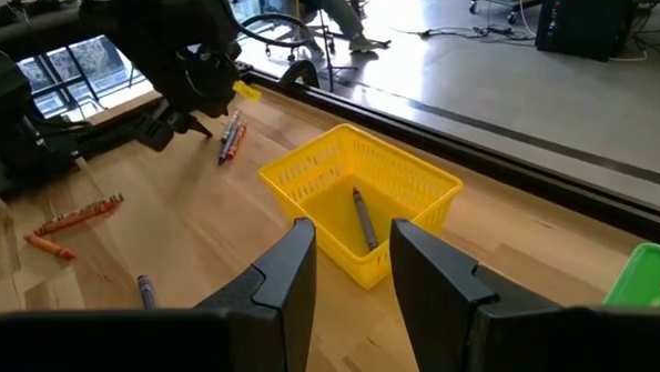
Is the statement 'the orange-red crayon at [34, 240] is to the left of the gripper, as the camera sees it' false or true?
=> True.
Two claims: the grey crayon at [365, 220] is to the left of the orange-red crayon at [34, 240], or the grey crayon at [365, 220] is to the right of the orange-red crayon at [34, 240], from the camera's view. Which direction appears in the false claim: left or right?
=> Left.
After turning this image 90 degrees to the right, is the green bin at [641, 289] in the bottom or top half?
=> Bottom.
